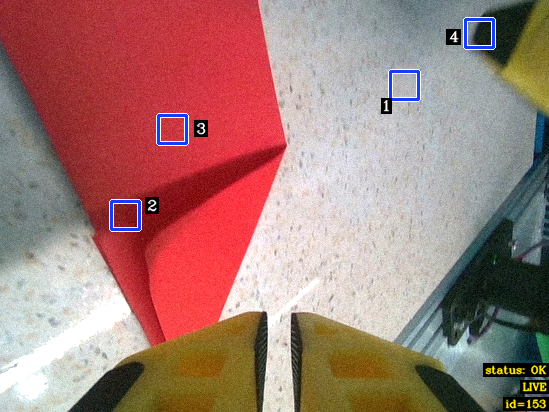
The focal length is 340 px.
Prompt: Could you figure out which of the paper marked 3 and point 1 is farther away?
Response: point 1

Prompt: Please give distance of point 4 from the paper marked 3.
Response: 14.0 cm

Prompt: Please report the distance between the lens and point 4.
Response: 14.6 cm

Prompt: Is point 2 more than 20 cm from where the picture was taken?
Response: nope

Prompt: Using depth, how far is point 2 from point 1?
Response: 21.1 cm

